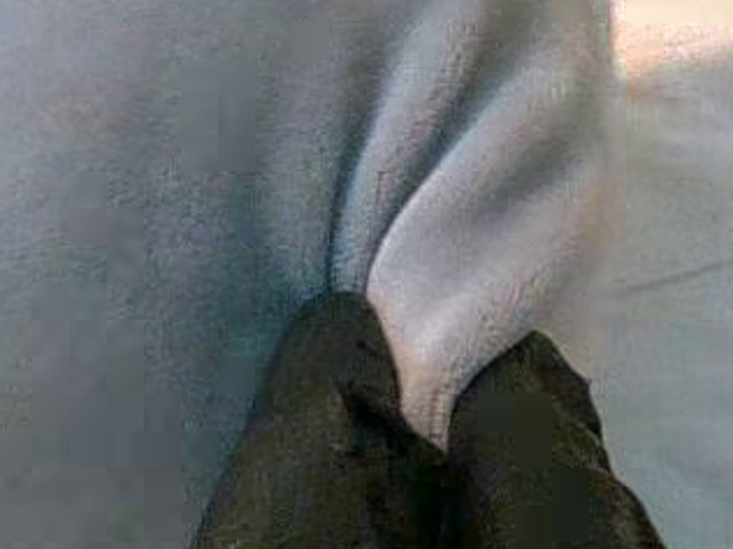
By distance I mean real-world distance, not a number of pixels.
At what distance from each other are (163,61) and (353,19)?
0.071ft

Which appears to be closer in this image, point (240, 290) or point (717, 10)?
point (240, 290)

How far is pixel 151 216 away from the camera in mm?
92

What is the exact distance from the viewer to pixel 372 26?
0.10m

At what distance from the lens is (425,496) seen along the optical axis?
7.3 centimetres

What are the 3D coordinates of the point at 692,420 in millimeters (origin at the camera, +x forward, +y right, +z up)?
(254, 86, -39)

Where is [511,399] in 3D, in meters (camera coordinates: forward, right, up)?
(0.078, 0.012, -0.010)

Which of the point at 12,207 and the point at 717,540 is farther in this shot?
the point at 717,540

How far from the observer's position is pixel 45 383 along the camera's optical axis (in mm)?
82

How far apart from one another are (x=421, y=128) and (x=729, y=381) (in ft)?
0.61

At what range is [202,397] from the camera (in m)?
0.09

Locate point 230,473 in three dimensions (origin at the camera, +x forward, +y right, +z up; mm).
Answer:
(71, -10, -15)

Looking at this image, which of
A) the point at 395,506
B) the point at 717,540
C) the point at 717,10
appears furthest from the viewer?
the point at 717,10

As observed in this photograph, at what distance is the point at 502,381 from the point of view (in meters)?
0.08

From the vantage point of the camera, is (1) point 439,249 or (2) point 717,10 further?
(2) point 717,10

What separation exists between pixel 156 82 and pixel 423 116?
28 millimetres

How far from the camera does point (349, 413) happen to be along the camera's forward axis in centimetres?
7.2

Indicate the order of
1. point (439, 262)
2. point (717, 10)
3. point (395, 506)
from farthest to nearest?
1. point (717, 10)
2. point (439, 262)
3. point (395, 506)

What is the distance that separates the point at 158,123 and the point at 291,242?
0.02 meters

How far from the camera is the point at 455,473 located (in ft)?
0.24

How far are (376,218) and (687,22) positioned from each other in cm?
32.1

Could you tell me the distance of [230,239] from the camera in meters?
0.09
